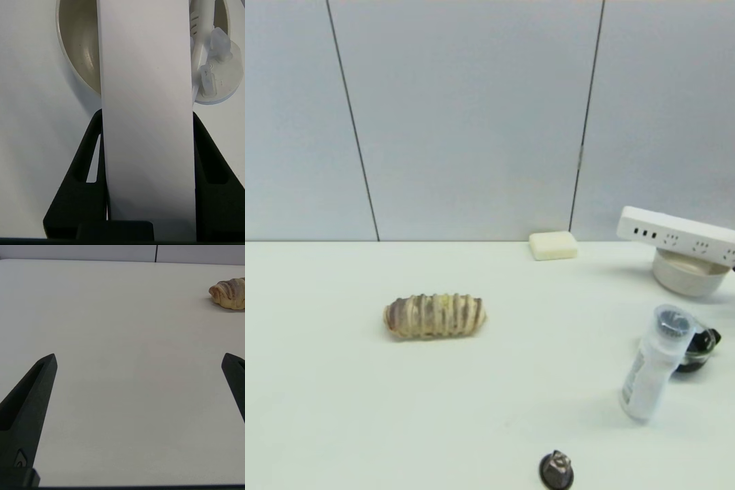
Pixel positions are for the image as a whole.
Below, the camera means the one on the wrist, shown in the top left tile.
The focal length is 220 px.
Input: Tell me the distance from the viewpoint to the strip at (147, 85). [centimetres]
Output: 8.0 cm
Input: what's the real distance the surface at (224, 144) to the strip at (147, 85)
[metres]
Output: 0.190 m
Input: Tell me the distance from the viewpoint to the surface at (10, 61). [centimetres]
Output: 18.4 cm
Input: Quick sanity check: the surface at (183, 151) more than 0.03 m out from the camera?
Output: yes
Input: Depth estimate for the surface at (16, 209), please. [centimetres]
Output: 18.4 cm
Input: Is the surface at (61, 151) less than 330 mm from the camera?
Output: yes
